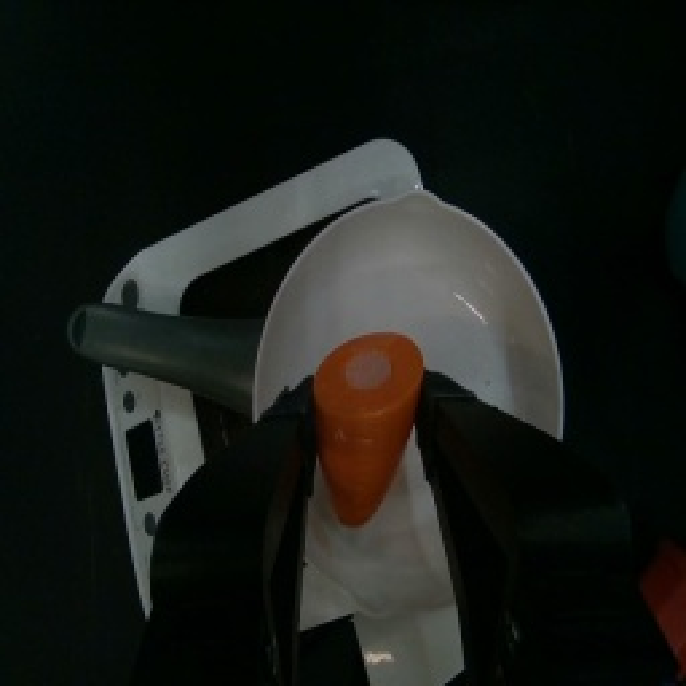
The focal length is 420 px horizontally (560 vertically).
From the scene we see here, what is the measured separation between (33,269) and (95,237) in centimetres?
4.3

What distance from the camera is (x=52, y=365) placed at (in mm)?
249

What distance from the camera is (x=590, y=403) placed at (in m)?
0.203

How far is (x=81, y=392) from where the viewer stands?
0.245 m

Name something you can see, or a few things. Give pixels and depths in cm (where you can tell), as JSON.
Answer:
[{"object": "white scale", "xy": [199, 282], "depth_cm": 23.7}, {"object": "white bowl", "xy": [443, 282]}]

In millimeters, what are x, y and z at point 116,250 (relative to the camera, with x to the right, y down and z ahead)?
(-138, -41, 251)

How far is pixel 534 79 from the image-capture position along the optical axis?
225mm

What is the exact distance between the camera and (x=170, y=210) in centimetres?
24.9

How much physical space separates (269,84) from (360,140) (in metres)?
0.062

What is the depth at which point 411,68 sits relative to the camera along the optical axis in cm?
23.5

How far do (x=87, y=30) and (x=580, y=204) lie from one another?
31.3cm

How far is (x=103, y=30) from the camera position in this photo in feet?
0.894

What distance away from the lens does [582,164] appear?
21.6cm

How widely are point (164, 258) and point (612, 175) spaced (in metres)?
0.244

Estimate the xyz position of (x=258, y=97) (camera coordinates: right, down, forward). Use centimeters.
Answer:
(-5.1, -10.8, 24.8)
